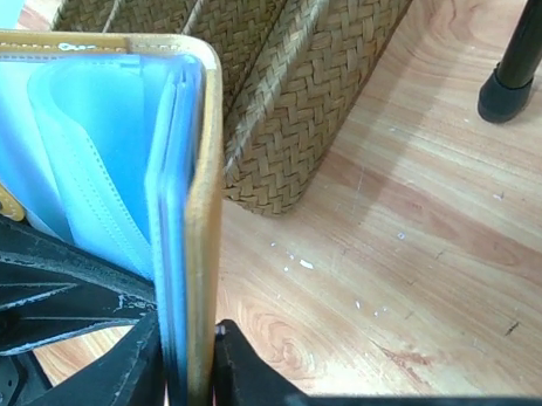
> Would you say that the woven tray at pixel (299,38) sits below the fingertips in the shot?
No.
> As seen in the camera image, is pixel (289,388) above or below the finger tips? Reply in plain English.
Pixel (289,388) appears below the finger tips in the camera image.
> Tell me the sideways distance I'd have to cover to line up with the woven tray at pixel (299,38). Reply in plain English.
I need to move sideways to line up with the woven tray, and the move is 4.7 cm to the right.
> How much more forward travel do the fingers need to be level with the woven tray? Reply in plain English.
Along where the gripper points, the separation between its tips and the woven tray is 14.5 cm.
